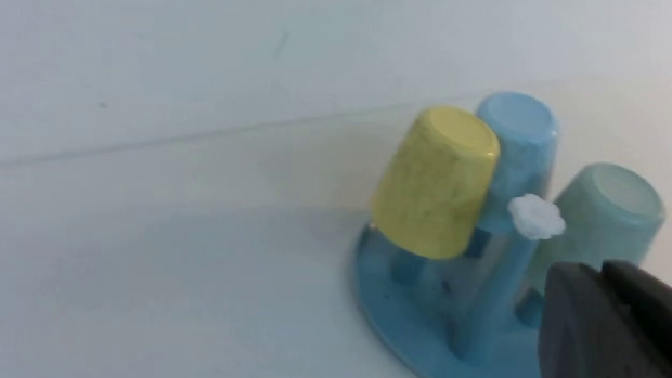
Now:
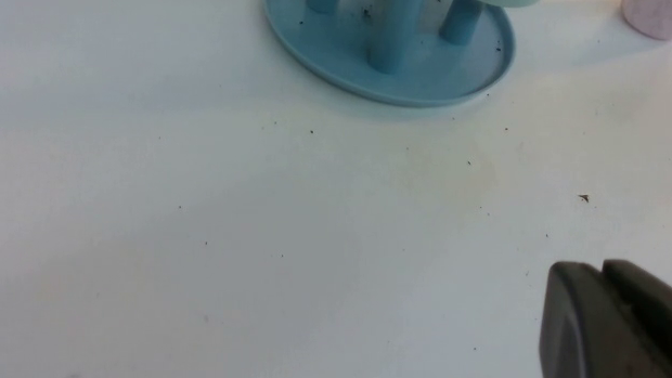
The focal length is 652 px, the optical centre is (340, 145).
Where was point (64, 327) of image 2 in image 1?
out of view
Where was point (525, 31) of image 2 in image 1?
hidden
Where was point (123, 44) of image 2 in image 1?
[222, 311]
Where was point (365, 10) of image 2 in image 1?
[446, 282]
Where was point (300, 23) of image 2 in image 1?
[384, 294]
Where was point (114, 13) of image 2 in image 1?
[217, 275]
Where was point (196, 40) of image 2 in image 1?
[288, 308]
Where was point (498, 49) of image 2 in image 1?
hidden
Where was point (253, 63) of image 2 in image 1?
[338, 336]
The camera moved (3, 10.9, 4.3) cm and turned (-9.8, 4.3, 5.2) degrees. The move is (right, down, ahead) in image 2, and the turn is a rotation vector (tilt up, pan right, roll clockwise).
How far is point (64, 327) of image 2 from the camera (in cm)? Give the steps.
Same point in image 1: out of view, so can't triangulate
Depth ~ 29.1 cm
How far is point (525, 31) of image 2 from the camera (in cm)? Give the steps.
Same point in image 1: hidden, so can't triangulate
Depth ~ 52.0 cm
